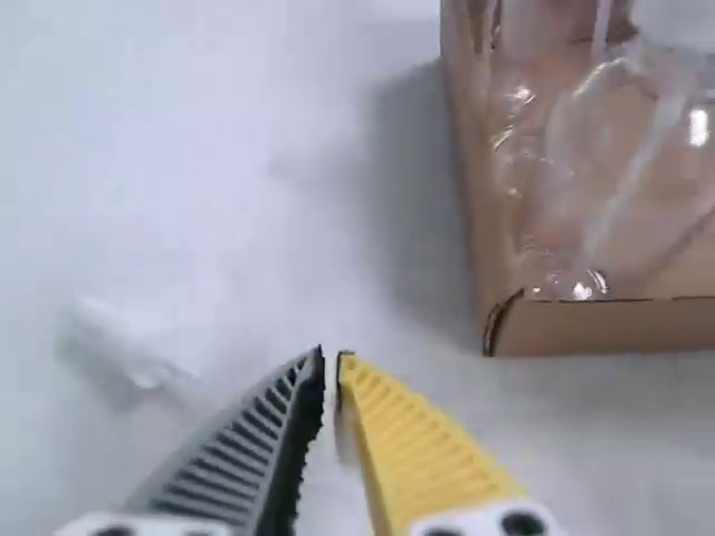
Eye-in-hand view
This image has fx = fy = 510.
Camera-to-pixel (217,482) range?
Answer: Measured from the camera, pixel (217,482) is 88 mm away.
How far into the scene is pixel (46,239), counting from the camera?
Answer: The z-distance from the camera to pixel (46,239) is 213 mm.
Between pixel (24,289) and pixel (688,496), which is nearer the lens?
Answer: Of pixel (688,496) and pixel (24,289), the lower depth value goes to pixel (688,496).
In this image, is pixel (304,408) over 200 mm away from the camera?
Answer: nope
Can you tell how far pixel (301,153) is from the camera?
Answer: Pixel (301,153) sits 225 mm from the camera.
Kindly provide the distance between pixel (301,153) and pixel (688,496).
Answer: The estimated distance from pixel (688,496) to pixel (301,153) is 188 mm.
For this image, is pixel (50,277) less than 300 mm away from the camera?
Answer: yep
